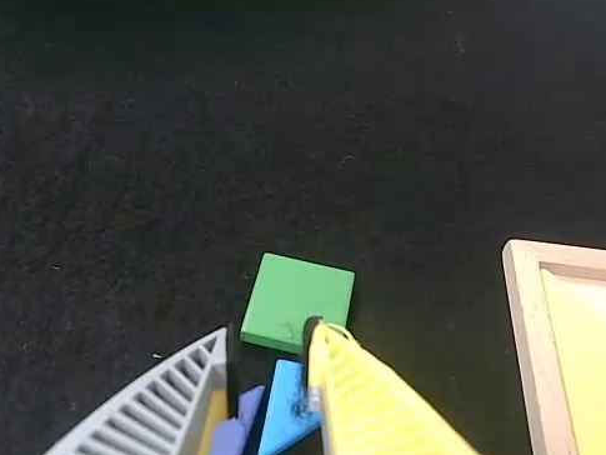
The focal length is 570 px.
Operator: How far is point (561, 351) from where the picture was taken?
1) 0.145 m 2) 0.298 m 3) 0.208 m
Robot: 3
Operator: Determine whether point (519, 106) is positioned farther from the camera than point (290, 276).
1) Yes 2) No
Robot: 1
Operator: Point (148, 148) vs point (9, 295), which is nearer the lens?
1) point (148, 148) 2) point (9, 295)
Robot: 2
Operator: how far is it point (290, 276) to point (43, 363)
1) 0.054 m 2) 0.089 m 3) 0.243 m 4) 0.147 m
Robot: 2
Operator: Depth-wise, which is further back, point (5, 125) or point (43, 363)?
1) point (5, 125) 2) point (43, 363)
Robot: 1
Operator: I want to know how far point (148, 148) is from point (519, 106).
1) 0.104 m 2) 0.180 m
Robot: 2
Operator: Point (561, 351) to point (9, 295), how far?
1) 0.197 m 2) 0.342 m
Robot: 1
